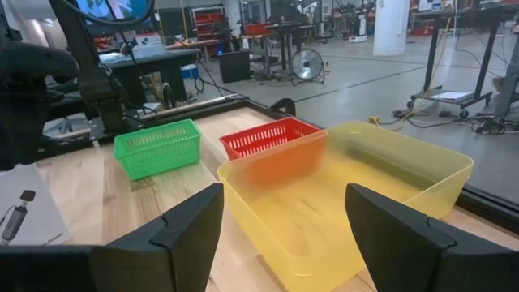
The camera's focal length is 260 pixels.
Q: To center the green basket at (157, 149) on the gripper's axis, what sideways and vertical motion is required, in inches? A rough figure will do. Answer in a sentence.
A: Move the gripper 8 in to the left and 4 in down.
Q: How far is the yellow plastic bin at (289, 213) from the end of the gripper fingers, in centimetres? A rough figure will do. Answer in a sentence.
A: Measured at the fingertips, my distance to the yellow plastic bin at (289, 213) is 25 cm.
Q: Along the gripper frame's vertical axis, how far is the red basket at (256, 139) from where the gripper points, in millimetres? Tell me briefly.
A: Move the gripper 100 mm down.
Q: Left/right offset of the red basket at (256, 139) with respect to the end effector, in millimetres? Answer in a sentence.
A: The arm's lateral step to align the jaws with the red basket at (256, 139) is 18 mm to the left.
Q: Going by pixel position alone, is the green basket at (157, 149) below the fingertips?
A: No.
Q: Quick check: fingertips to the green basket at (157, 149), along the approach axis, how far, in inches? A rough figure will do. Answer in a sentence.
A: To be level with the green basket at (157, 149), the gripper must still advance 13 in.
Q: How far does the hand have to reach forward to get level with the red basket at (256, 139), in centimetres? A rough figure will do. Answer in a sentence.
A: Only counting the approach direction, the red basket at (256, 139) is forward of the fingertip plane by 36 cm.
